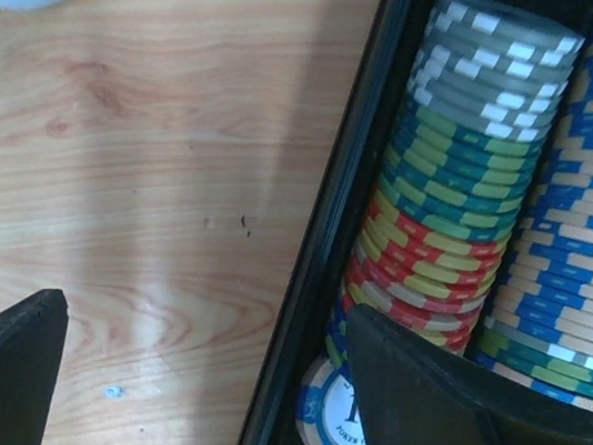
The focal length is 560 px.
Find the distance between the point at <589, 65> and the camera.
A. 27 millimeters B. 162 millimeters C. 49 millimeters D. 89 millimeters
B
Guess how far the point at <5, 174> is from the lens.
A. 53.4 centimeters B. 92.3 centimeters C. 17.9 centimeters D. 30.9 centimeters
C
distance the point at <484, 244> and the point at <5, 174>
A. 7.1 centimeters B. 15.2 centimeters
B
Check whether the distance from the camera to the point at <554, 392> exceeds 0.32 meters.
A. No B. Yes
A
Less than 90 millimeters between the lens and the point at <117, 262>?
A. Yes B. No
B
